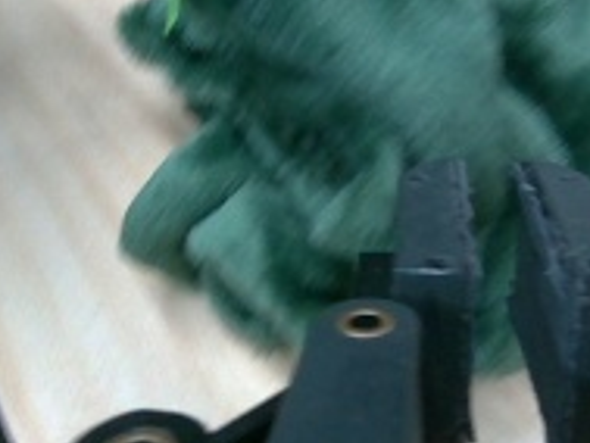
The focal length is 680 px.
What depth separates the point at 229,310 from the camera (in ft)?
0.613

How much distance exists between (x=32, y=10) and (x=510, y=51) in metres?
0.253

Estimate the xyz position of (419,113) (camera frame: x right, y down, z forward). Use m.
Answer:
(0.026, -0.022, 0.137)

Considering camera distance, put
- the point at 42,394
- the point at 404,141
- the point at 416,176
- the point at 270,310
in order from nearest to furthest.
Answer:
the point at 416,176
the point at 404,141
the point at 270,310
the point at 42,394

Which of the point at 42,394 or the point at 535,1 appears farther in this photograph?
the point at 42,394

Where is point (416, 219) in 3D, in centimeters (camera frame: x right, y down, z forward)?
(1.6, 0.0, 8.6)

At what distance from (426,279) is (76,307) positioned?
0.172 metres

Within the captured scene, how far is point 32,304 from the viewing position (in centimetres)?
23.4

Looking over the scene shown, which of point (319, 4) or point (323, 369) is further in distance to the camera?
point (319, 4)

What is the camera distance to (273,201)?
0.173m

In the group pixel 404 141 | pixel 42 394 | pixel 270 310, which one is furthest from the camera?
pixel 42 394

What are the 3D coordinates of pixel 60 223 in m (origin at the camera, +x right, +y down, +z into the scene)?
(-0.077, 0.000, 0.248)

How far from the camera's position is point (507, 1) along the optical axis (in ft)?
0.496

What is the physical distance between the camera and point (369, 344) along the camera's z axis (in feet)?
0.220

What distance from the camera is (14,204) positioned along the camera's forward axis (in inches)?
10.35

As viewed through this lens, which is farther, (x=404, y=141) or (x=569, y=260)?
(x=404, y=141)

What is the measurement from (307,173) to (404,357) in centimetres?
10.4

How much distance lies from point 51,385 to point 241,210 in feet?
0.271

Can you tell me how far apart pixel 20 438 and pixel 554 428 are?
0.560ft

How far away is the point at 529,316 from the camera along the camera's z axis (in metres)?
0.088

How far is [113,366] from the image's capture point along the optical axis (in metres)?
0.209

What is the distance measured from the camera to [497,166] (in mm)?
132

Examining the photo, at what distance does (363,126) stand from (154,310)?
9.8 centimetres
